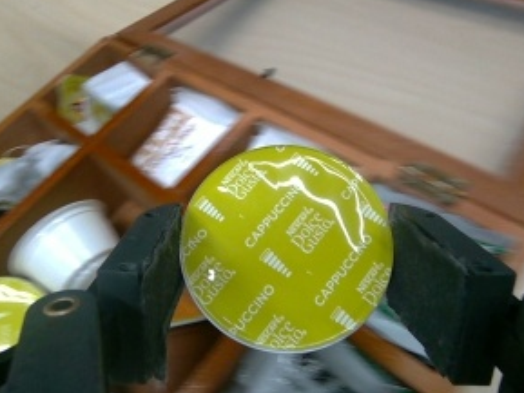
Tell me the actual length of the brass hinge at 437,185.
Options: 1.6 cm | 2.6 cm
2.6 cm

